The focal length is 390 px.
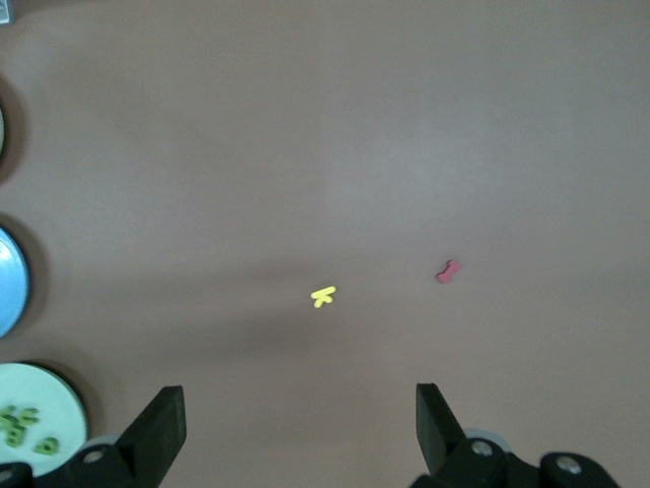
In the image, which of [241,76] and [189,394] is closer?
[241,76]

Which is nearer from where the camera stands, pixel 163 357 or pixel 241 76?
pixel 241 76

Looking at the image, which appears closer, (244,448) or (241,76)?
(241,76)

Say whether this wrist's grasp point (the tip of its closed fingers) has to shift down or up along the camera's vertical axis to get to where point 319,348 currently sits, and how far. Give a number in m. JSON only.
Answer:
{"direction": "down", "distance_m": 0.085}

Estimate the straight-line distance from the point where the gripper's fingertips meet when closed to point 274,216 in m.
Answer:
0.40

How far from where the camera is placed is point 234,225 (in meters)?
0.55

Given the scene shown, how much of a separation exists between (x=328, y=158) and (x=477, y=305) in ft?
0.95

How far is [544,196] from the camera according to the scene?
1.722 ft

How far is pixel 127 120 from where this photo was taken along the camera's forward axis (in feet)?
1.78

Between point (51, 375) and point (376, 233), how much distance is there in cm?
50.6

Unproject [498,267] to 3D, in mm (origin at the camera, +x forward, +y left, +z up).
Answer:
(536, -234, -30)

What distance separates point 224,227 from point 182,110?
0.560ft

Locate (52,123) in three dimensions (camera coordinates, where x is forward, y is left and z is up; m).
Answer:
(0.548, 0.387, 0.172)

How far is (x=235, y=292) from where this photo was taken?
556 millimetres

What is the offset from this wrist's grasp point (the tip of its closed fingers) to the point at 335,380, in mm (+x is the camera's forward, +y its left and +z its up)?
(396, -23, -133)

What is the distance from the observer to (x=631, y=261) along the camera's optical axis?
52.6 centimetres

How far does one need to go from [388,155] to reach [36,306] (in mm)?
555

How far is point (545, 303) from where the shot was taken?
537 mm

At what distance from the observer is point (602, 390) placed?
543mm

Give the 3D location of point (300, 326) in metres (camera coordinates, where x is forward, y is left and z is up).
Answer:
(0.556, 0.038, -0.115)

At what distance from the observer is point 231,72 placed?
0.53m

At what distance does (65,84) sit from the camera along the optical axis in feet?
1.78

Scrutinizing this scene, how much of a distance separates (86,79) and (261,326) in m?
0.42

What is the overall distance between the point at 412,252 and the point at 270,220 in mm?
201

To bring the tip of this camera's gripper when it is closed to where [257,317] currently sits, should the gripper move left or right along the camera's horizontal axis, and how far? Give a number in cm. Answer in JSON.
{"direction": "left", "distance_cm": 8.8}
